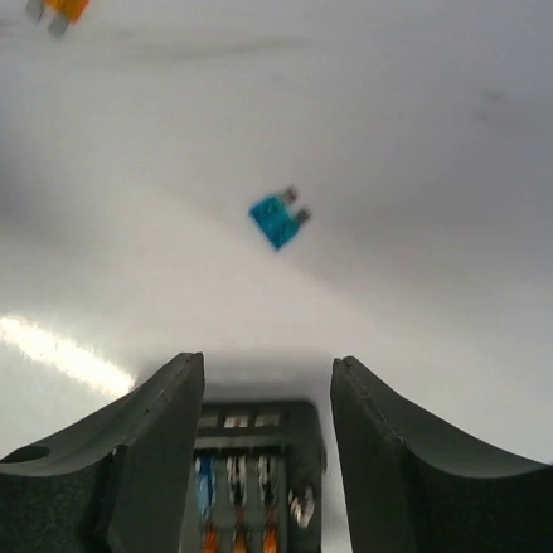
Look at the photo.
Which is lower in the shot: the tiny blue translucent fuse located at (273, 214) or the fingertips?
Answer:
The fingertips.
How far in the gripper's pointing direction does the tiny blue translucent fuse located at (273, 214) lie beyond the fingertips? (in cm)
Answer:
6.7cm.
